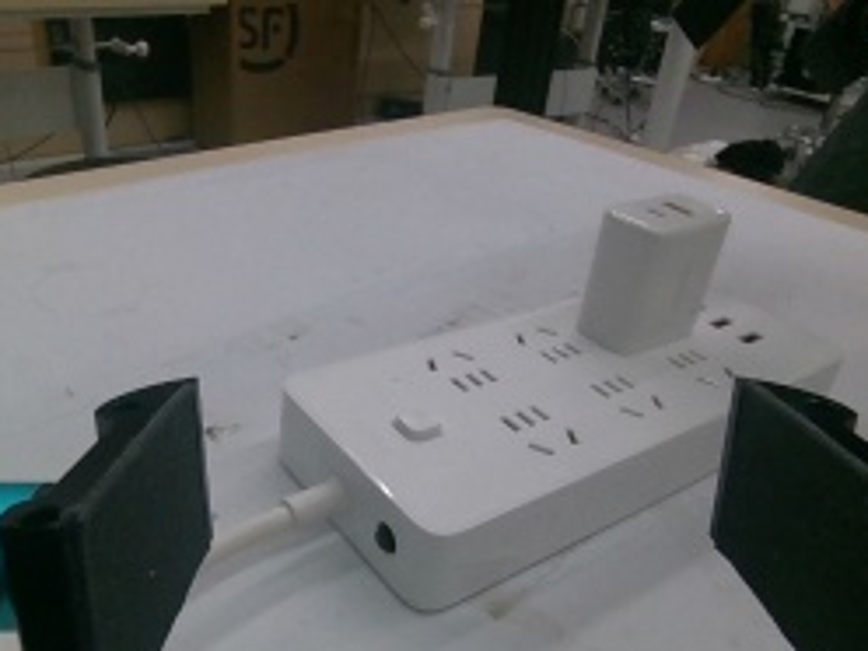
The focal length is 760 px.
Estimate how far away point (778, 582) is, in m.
0.092
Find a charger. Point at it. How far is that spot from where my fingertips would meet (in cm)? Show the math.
Where the fingertips would meet: pixel (460, 469), depth ~ 11.4 cm
Charger: pixel (652, 271), depth ~ 26.6 cm
Ahead = object depth - fingertip depth = 26.6 - 11.4 = 15.2 cm
Right of the fingertips ~ 8.0 cm
Down from the fingertips ~ -5.9 cm
Total distance = sqrt(ahead**2 + right**2 + down**2) = sqrt(15.2**2 + 8.0**2 + (-5.9)**2) = 18.2 cm
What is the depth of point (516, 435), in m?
0.233
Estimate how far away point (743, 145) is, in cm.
236.0
